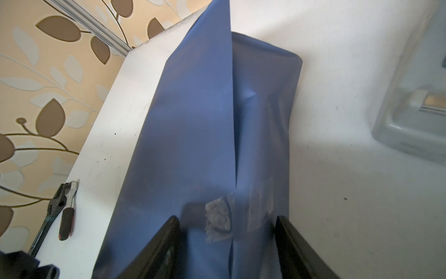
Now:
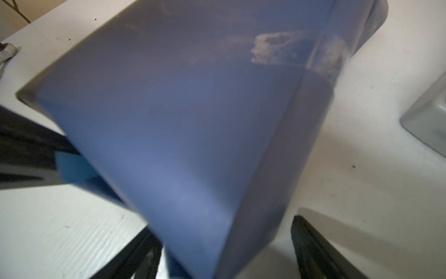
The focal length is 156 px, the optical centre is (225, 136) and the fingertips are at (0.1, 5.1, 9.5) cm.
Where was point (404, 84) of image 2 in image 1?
[365, 92]
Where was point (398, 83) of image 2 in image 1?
[359, 93]
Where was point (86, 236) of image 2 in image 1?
out of view
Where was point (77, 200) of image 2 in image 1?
out of view
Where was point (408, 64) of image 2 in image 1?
[362, 68]
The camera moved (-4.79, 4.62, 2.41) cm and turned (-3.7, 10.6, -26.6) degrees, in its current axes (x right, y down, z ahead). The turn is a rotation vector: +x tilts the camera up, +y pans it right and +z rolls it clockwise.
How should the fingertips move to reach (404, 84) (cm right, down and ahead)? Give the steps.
In image 1: (365, 92)
Lens distortion: small
Corrected for the turn = (365, 92) rotated by (3.7, -10.6, 26.6) degrees = (327, 141)
Disparity in x = 327 - 404 = -77 px
Pixels from centre = 327 - 225 = 102 px
Depth = (focal length * move right - pixels from centre * move ahead) / disparity = (156 * (-4.79) - 102 * 2.41) / (-77) = (-747.24 - 245.82) / (-77) = -993.06 / (-77) = 12.9 cm
Right of the camera ~ 14.8 cm
Down from the camera ~ -4.1 cm
From the fingertips = (right, down, depth) - fingertips = (14.8, -4.1, 12.9) - (0.1, 5.1, 9.5) = (14.7, -9.2, 3.4) cm
Between the fingers? no
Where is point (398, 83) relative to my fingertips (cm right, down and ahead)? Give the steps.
In image 1: (359, 93)
Lens distortion: small
Corrected for the turn = (359, 93) rotated by (3.7, -10.6, 26.6) degrees = (323, 140)
Disparity in x = 323 - 398 = -75 px
Pixels from centre = 323 - 225 = 98 px
Depth = (focal length * move right - pixels from centre * move ahead) / disparity = (156 * (-4.79) - 98 * 2.41) / (-75) = (-747.24 - 236.18) / (-75) = -983.42 / (-75) = 13.1 cm
Right of the camera ~ 14.5 cm
Down from the camera ~ -4.2 cm
From the fingertips = (right, down, depth) - fingertips = (14.5, -4.2, 13.1) - (0.1, 5.1, 9.5) = (14.4, -9.3, 3.6) cm
Between the fingers? no
